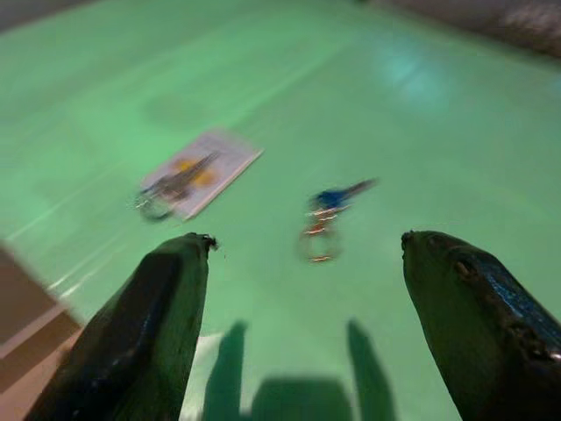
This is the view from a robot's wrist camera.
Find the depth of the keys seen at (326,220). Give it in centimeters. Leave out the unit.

22.7

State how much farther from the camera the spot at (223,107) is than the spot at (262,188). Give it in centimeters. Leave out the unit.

5.5

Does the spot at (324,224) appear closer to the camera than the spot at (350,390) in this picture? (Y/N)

N

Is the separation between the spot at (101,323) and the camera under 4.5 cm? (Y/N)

N

